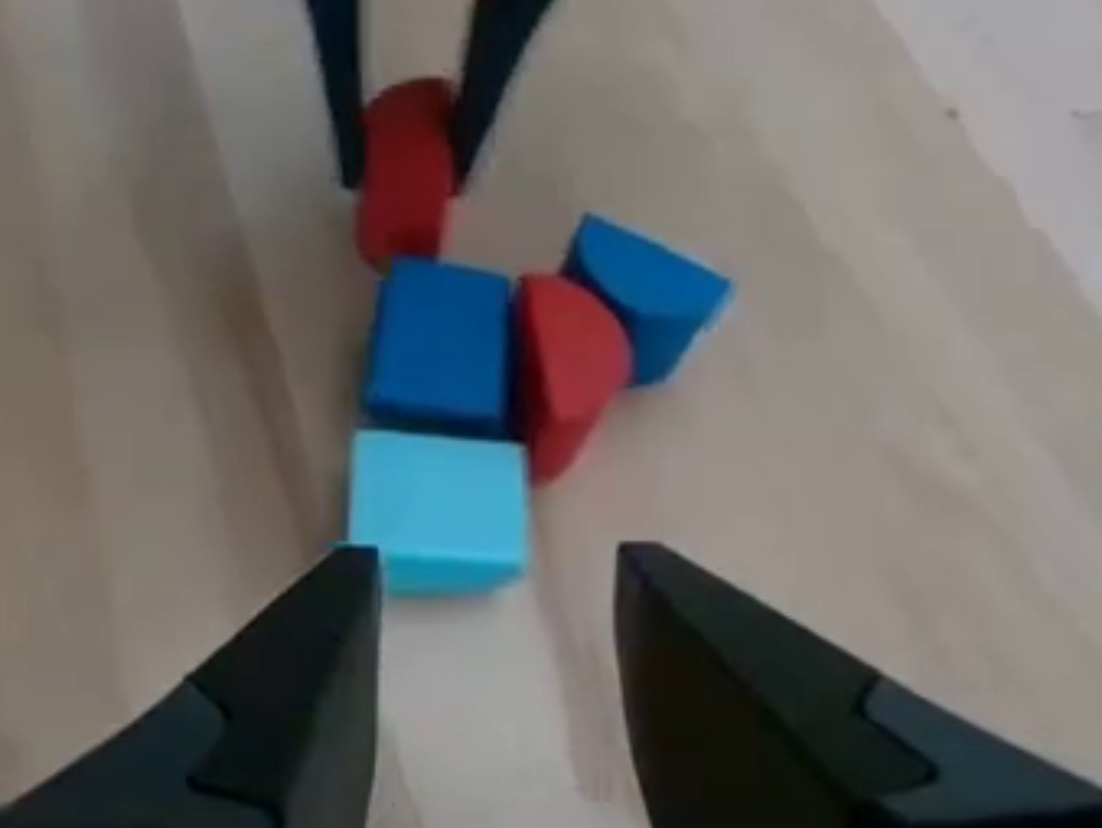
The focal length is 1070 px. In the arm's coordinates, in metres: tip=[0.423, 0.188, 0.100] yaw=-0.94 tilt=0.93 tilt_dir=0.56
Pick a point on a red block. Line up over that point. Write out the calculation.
Red block: at (568, 330)
Going straight down, the gripper lands at: (399, 804)
Offset right in the image ≈ 0.034 m
Offset up in the image ≈ 0.092 m
Image right, in the arm's axes = (cos(yaw), sin(yaw)) = (cos(-0.94), sin(-0.94)) = (0.590, -0.808)
Image up, in the arm's axes = (-sin(yaw), cos(yaw)) = (0.808, 0.590)
Move = offset right × image right + offset up × image up = 0.034 × (0.590, -0.808) + 0.092 × (0.808, 0.590) = (0.094, 0.027) m
Goal = tip + move = (0.423, 0.188) + (0.094, 0.027) = (0.517, 0.215) m
Length of the move = √(0.094² + 0.027²) = 0.098 m
Already lined up (within 0.02 m)? 0.098 ≥ 0.02, so no
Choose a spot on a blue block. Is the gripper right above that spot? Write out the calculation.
Blue block: at (438, 490)
Going straight down, the gripper lands at: (399, 804)
Offset right in the image ≈ 0.006 m
Offset up in the image ≈ 0.057 m
Image right, in the arm's axes = (cos(yaw), sin(yaw)) = (cos(-0.94), sin(-0.94)) = (0.590, -0.808)
Image up, in the arm's axes = (-sin(yaw), cos(yaw)) = (0.808, 0.590)
Move = offset right × image right + offset up × image up = 0.006 × (0.590, -0.808) + 0.057 × (0.808, 0.590) = (0.050, 0.029) m
Goal = tip + move = (0.423, 0.188) + (0.050, 0.029) = (0.473, 0.217) m
Length of the move = √(0.050² + 0.029²) = 0.058 m
Lined up (within 0.02 m)? 0.058 ≥ 0.02, so no
